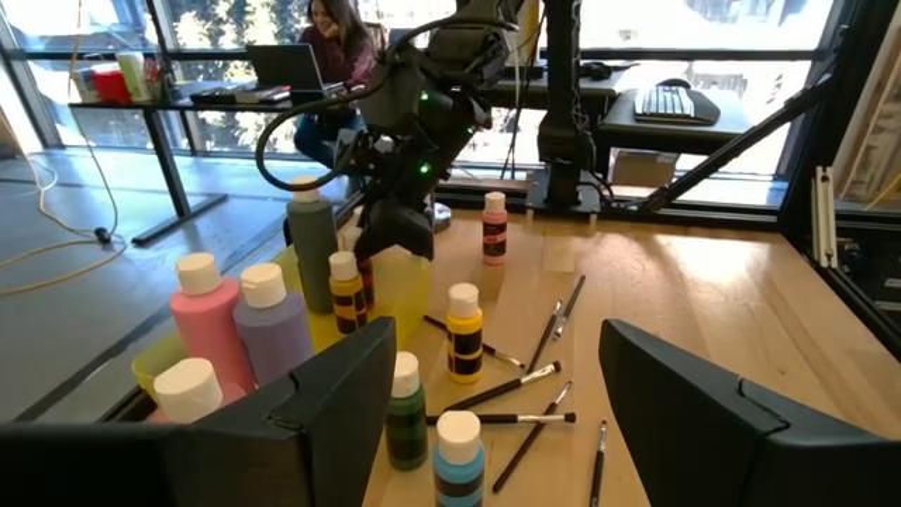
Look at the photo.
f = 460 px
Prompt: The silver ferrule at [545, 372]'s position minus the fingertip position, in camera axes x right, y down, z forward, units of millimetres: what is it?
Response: (81, 96, 346)

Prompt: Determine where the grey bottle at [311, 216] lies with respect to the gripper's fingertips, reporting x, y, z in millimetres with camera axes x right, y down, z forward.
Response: (-164, -64, 382)

